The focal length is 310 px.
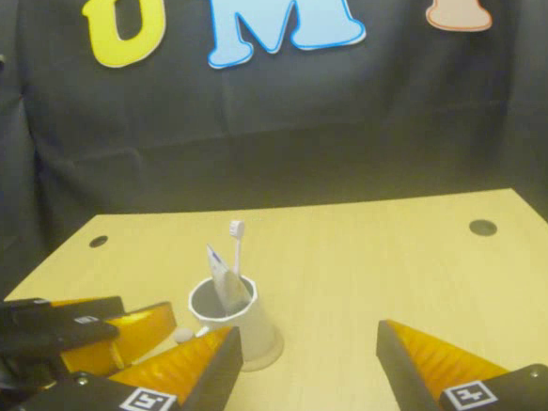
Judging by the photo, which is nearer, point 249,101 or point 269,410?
point 269,410

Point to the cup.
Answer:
(239,320)

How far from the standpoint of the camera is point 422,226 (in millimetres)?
510

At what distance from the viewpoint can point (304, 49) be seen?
0.561m

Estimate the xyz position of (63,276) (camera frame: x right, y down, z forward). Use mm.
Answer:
(-484, 188, 548)

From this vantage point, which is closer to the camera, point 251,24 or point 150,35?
point 251,24

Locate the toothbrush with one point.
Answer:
(238, 234)

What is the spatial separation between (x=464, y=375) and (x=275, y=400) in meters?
0.259

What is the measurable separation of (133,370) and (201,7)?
31.21 inches

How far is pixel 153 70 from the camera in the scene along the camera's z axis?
67.8cm

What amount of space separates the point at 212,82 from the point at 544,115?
2.674ft

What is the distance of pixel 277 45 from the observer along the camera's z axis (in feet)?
1.879

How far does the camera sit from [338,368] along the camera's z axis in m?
0.291

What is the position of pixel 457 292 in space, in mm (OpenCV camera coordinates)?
(246, 140, 343)

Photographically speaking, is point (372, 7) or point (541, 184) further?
point (541, 184)

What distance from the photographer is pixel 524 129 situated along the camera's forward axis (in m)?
0.504

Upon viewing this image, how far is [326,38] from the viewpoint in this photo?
1.744 feet

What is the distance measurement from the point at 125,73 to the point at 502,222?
99.1 centimetres

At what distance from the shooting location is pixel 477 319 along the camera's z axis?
29.2cm
